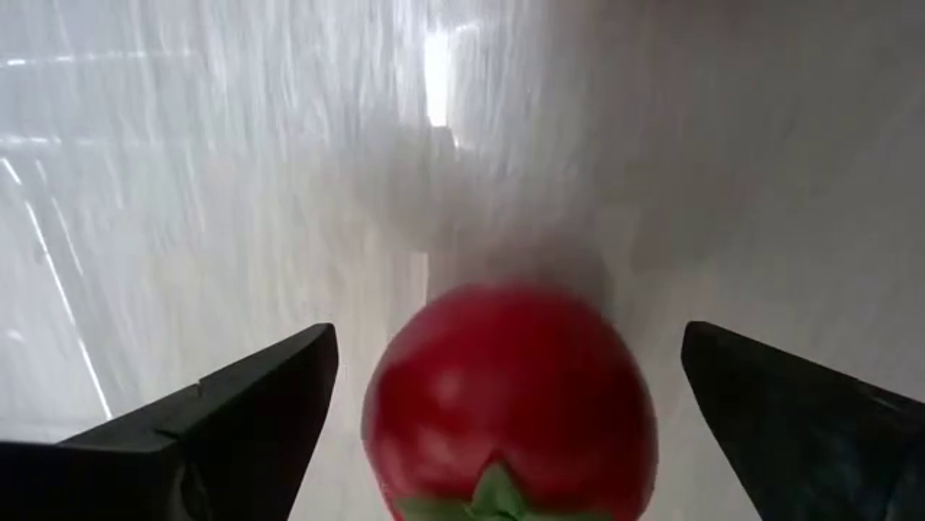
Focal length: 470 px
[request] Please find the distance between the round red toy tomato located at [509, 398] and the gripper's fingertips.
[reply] Approx. 20 mm.
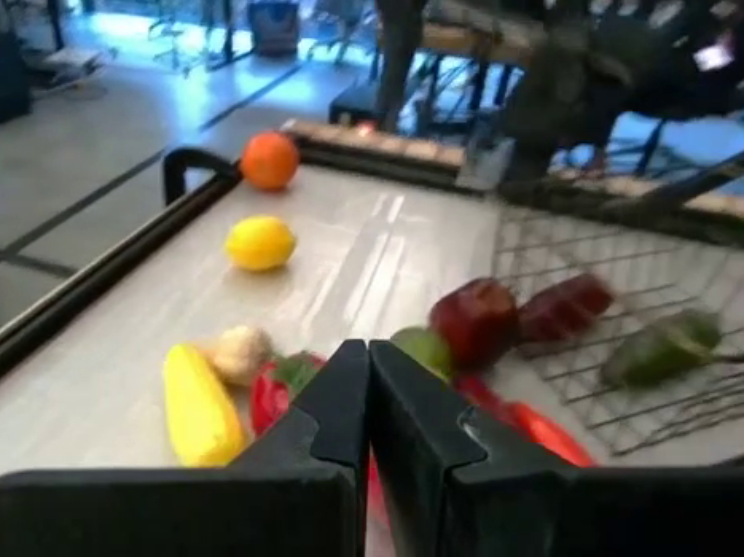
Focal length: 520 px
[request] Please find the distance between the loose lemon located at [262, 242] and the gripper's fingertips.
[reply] Approx. 401 mm.
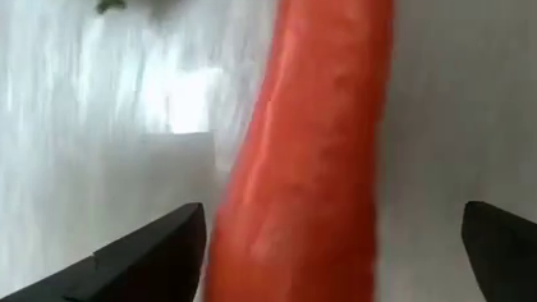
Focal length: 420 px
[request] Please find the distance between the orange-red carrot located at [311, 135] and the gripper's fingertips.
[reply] Approx. 25 mm.
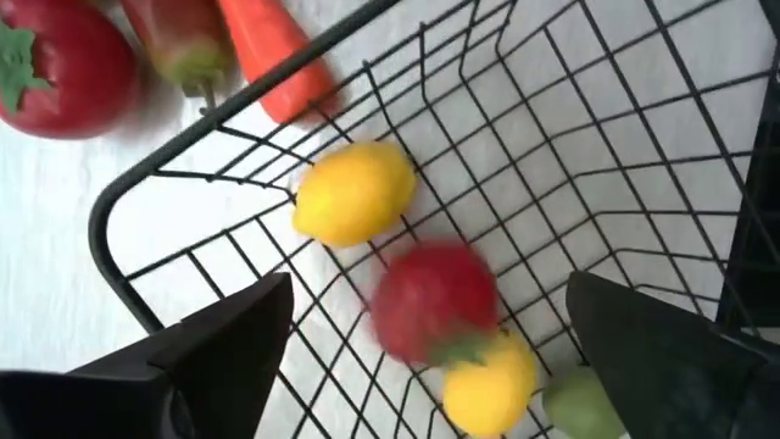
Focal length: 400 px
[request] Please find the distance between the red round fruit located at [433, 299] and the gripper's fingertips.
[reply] Approx. 65 mm.
